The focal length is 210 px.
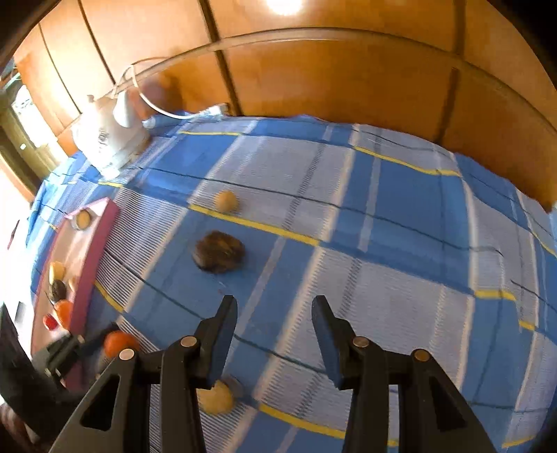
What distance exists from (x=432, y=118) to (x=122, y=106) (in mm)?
551

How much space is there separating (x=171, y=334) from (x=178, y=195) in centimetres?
18.1

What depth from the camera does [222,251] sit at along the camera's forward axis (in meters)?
0.19

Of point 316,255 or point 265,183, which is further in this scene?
point 265,183

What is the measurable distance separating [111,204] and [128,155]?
0.512ft

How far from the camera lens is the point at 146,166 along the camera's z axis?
0.32 metres

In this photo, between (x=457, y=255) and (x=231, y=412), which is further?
(x=457, y=255)

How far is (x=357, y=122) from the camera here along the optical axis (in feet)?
1.00

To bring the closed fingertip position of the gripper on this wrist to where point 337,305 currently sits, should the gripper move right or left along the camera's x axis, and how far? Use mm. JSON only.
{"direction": "right", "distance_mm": 52}

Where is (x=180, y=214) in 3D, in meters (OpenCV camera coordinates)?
(-0.118, -0.036, 0.251)

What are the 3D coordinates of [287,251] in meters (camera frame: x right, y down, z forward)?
(0.013, 0.008, 0.203)

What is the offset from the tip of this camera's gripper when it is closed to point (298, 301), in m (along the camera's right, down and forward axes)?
(0.020, 0.014, 0.048)

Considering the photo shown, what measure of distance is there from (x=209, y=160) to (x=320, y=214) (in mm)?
193

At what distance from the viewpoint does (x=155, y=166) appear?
313 mm

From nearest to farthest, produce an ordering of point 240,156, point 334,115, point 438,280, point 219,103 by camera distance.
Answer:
point 438,280 < point 240,156 < point 334,115 < point 219,103

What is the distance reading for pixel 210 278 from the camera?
0.20 metres

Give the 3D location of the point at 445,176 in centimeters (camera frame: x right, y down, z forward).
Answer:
(22.7, -8.8, 20.6)

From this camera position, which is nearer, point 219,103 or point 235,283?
point 235,283

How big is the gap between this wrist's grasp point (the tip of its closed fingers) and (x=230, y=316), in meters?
0.04

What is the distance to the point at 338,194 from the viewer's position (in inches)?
8.89

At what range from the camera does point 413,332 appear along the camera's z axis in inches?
5.67

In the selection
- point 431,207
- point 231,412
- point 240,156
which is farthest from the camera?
point 240,156

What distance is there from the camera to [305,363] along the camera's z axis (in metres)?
0.15

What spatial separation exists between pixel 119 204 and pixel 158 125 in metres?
0.28

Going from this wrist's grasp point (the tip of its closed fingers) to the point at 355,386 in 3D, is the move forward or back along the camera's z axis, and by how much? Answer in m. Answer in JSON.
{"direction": "back", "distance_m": 0.067}

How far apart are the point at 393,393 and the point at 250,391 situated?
0.12 metres

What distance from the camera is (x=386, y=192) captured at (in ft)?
0.71
